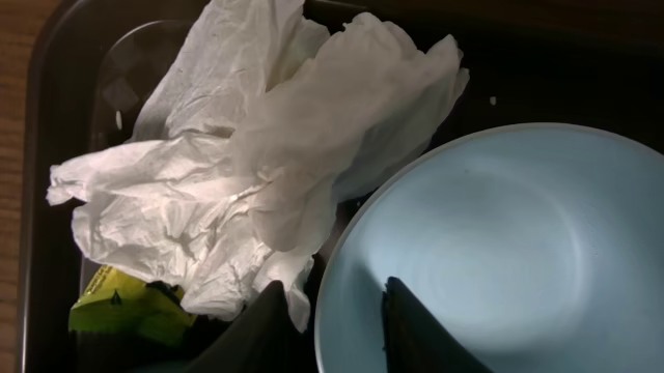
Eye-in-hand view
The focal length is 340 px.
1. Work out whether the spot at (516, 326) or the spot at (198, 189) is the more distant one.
spot at (516, 326)
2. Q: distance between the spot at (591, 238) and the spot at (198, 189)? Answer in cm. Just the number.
14.2
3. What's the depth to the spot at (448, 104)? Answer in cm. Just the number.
12.1
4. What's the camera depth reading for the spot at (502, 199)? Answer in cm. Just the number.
12.9
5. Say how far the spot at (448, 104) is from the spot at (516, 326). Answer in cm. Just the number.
9.7
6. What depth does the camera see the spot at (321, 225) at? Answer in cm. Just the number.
11.3
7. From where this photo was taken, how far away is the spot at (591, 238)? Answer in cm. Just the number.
12.4
